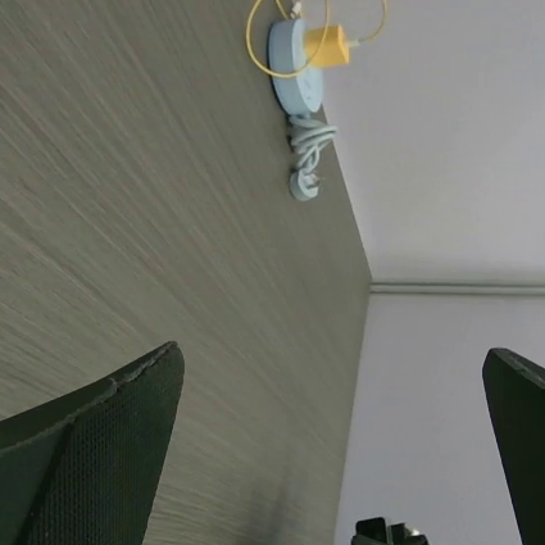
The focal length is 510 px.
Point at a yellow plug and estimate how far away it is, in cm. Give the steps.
Pixel: (335, 54)
Opposite edges: (305, 50), (348, 43)
Apparent span = sqrt((348 - 305)**2 + (50 - 43)**2) = 44 px
True span ~ 5.0 cm
Depth = focal length * true span / apparent span = 510 * 5.0 / 44 = 58.0 cm
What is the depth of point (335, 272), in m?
0.807
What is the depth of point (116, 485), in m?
0.105
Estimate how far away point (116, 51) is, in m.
0.309
